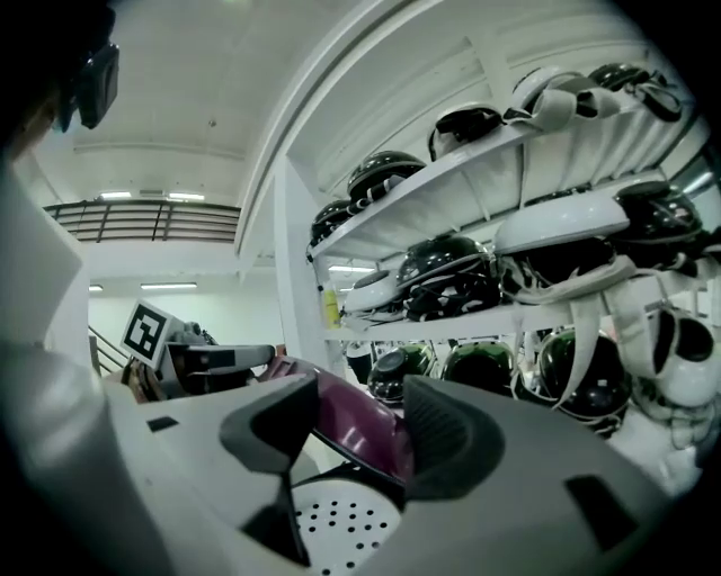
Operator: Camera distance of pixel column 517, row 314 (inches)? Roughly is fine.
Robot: It's about 11 in away.
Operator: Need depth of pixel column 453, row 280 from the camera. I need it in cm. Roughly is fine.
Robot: The camera is 41 cm from pixel column 453, row 280.
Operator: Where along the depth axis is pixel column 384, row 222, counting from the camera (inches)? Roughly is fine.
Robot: Pixel column 384, row 222 sits about 26 in away.
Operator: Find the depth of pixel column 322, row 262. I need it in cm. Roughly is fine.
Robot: I'd say 89 cm.
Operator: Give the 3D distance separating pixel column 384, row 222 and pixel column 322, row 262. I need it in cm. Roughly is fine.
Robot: I get 40 cm.
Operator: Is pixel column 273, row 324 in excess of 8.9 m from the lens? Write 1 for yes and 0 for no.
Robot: 0
